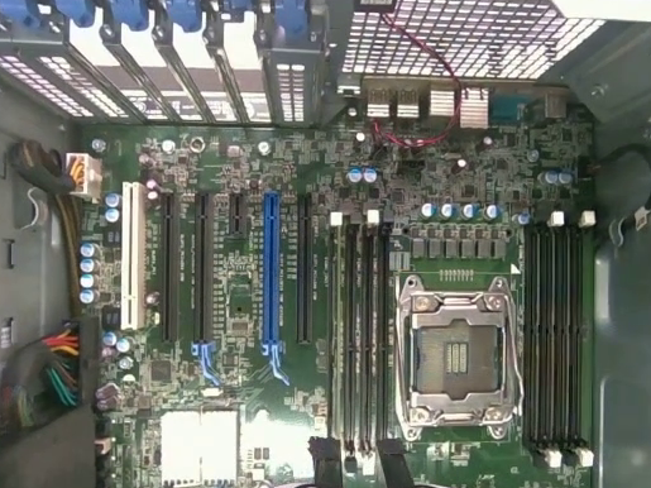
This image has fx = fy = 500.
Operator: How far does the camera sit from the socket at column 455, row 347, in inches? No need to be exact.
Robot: Approximately 12 in.
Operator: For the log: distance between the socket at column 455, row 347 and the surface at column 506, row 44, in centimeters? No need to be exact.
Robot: approx 18 cm
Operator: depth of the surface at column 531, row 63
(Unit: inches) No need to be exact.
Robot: Roughly 11 in from the viewpoint.
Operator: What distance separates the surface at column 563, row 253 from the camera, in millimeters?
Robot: 317 mm from the camera.
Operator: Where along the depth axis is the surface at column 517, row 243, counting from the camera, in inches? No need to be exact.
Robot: The camera is 13 in from the surface at column 517, row 243.
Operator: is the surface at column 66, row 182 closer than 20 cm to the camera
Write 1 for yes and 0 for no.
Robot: 0
